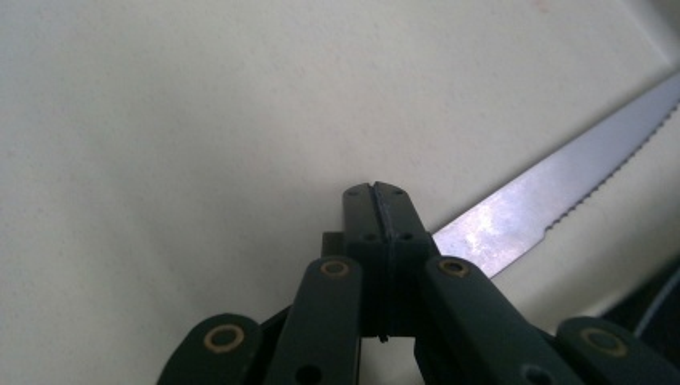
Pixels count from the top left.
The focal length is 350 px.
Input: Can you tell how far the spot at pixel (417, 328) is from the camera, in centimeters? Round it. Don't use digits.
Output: eight centimetres
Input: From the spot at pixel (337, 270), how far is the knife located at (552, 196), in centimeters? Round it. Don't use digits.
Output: eight centimetres
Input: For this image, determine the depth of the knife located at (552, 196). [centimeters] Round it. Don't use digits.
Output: eleven centimetres
